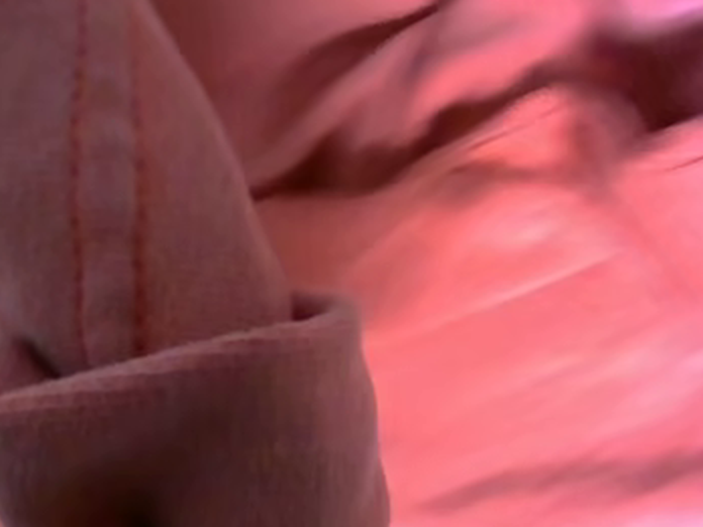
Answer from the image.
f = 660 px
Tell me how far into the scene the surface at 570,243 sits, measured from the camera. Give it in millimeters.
159 mm.
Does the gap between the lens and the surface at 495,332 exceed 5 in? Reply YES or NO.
YES.
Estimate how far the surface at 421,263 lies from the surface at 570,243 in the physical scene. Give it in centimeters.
3.5 cm.
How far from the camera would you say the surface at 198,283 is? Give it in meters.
0.080 m.
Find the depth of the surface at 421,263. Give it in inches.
5.9 in.
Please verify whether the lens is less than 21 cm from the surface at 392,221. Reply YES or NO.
YES.
